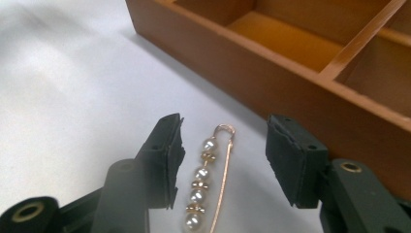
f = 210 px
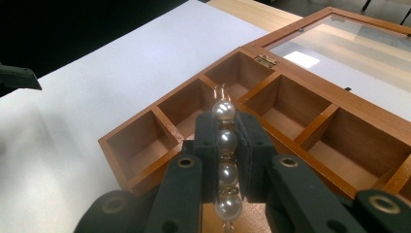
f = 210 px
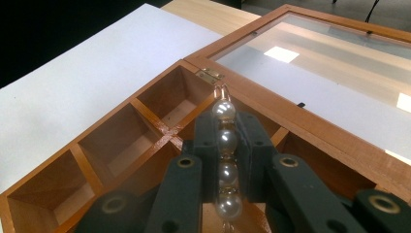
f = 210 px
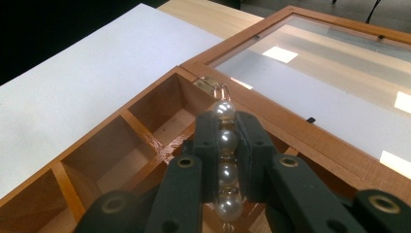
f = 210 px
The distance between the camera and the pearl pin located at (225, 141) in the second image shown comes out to 87 mm.
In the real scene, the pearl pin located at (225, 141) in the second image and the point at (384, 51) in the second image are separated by 288 mm, point to point.
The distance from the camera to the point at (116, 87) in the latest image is 277 mm.
